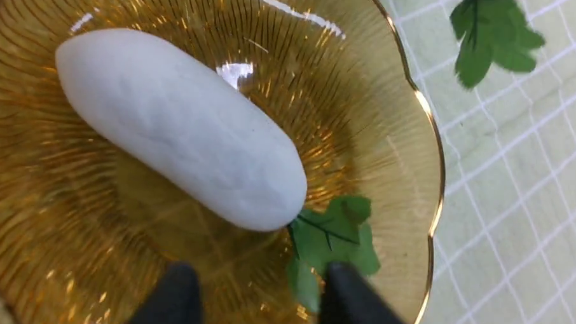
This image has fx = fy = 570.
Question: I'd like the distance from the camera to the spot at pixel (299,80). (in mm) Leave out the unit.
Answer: 323

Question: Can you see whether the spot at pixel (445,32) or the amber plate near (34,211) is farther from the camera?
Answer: spot at pixel (445,32)

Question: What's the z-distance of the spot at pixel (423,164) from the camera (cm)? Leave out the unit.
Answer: 33.4

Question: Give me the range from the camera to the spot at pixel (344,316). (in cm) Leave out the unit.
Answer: 9.4

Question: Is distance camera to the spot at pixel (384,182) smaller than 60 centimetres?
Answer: Yes

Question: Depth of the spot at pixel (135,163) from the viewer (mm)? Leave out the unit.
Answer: 266

